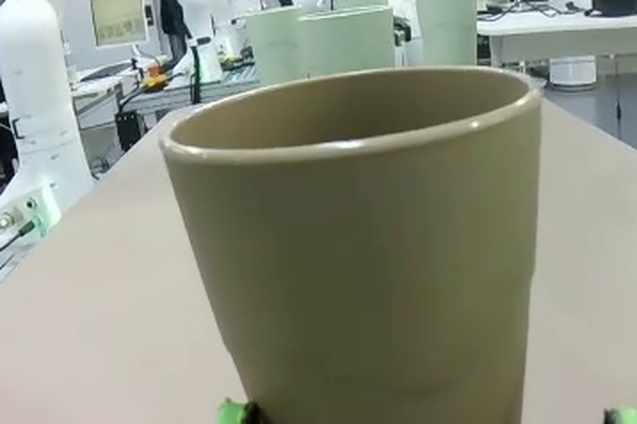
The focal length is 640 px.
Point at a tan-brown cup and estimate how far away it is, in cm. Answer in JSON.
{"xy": [358, 209], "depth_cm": 11.3}
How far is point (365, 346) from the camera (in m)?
0.126
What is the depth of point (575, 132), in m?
0.698
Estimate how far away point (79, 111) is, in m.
2.417
